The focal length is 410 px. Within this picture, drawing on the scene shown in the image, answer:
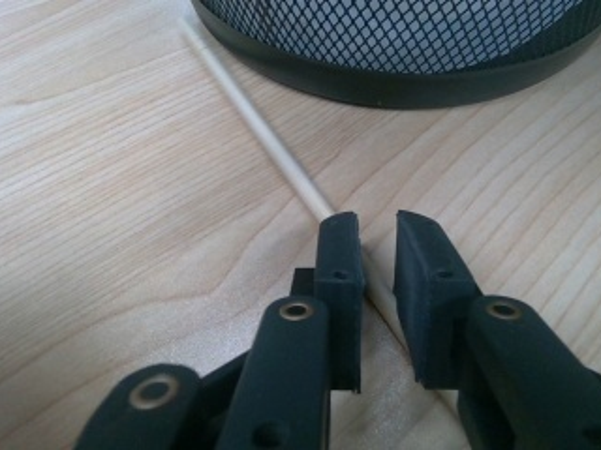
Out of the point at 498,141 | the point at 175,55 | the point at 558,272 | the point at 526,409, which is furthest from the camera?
the point at 175,55

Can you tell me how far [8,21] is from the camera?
0.185 m

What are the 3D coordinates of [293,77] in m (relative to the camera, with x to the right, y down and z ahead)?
(-0.002, -0.051, 0.142)

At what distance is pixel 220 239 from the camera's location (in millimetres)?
123

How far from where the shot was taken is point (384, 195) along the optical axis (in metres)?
0.124

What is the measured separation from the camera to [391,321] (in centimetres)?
9.9

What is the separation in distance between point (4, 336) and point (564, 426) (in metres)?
0.130

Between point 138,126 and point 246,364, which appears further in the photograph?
point 138,126

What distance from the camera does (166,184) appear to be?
5.29 inches

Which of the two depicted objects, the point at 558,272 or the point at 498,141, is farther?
the point at 498,141

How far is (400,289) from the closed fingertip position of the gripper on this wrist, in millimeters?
24

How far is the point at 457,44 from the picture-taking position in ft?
0.398

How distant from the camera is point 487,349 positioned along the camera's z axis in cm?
6.0

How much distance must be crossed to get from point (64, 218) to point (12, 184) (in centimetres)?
2.5

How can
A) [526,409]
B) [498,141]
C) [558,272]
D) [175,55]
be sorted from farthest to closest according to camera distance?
[175,55] → [498,141] → [558,272] → [526,409]

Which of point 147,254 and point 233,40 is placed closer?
point 147,254

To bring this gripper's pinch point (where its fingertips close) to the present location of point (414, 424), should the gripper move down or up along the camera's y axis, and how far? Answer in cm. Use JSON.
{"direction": "down", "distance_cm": 3.9}

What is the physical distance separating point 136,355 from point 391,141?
0.099 metres

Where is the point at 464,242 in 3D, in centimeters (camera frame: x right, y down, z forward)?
(4.8, 0.5, 11.4)

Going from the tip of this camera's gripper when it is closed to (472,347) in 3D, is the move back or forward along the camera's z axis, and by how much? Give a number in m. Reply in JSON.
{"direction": "back", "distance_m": 0.047}

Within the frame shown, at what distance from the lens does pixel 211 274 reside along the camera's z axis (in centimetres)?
11.7

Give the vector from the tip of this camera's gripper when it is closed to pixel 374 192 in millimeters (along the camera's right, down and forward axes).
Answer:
(4, -18, 13)

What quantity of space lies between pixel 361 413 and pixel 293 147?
8.4 cm

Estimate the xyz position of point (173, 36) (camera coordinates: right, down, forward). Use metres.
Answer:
(-0.051, -0.077, 0.171)

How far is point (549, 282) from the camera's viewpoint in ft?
0.347
